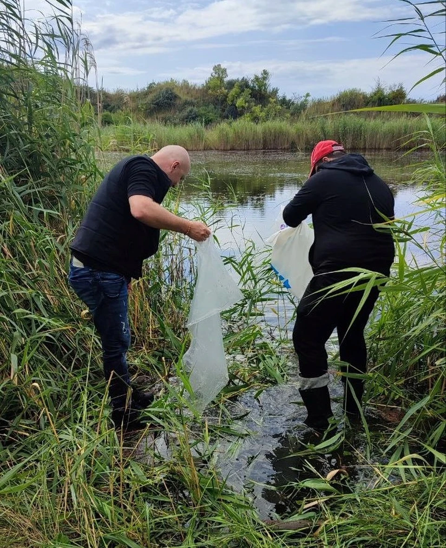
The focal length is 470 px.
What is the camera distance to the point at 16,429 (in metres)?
2.54

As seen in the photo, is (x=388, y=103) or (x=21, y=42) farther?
(x=388, y=103)

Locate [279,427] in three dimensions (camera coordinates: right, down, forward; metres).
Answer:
(0.35, 0.95, 2.90)

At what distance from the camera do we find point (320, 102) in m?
24.1

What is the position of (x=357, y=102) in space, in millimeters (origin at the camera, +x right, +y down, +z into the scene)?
(7344, -9360, 25547)

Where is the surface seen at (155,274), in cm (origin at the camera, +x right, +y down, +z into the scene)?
(-60, 1, 413)

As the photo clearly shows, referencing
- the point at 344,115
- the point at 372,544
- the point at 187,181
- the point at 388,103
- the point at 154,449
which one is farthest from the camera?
the point at 388,103

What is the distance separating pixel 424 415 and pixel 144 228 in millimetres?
1802

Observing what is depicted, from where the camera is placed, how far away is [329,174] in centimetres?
260

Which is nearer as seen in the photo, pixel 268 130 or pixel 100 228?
pixel 100 228

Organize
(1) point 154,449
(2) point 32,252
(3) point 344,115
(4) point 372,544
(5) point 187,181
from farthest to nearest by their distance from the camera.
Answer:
(3) point 344,115 → (5) point 187,181 → (2) point 32,252 → (1) point 154,449 → (4) point 372,544

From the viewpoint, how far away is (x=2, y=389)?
2.61 metres

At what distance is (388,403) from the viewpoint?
2.95 metres

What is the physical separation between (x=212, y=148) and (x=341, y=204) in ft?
57.8

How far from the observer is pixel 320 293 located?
2641 millimetres

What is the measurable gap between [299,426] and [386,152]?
16033mm

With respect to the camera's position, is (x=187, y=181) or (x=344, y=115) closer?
(x=187, y=181)

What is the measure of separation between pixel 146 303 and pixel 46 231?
1.00 m

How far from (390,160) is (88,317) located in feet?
44.0

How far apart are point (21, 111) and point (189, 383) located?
239 cm

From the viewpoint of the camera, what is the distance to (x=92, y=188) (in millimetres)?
3709

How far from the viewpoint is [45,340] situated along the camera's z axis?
2.96 m

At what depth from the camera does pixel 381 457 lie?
2518mm
